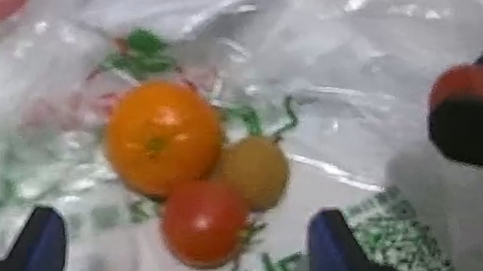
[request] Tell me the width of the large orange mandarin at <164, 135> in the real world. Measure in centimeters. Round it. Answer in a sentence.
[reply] The large orange mandarin at <164, 135> has a width of 4 centimeters.
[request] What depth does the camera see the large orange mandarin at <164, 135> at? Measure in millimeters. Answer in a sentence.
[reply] Relative to the camera, the large orange mandarin at <164, 135> sits at a depth of 164 millimeters.
